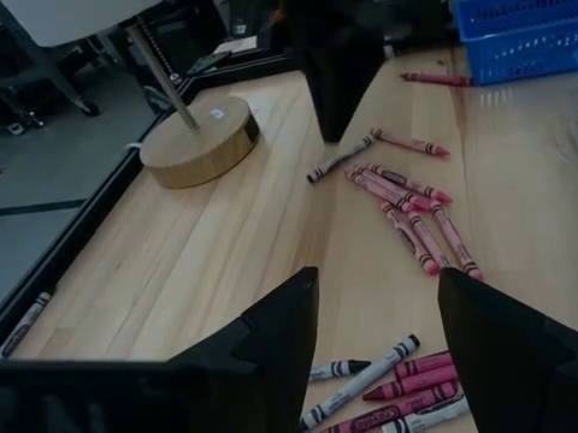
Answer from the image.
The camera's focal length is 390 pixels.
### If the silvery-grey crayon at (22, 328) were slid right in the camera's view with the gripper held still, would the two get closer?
yes

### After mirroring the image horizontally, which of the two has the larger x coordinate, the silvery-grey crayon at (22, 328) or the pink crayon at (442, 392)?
the silvery-grey crayon

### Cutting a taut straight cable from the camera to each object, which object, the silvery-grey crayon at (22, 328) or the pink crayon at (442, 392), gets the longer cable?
the silvery-grey crayon

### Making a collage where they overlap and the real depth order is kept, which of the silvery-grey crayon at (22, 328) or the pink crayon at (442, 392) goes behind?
the silvery-grey crayon

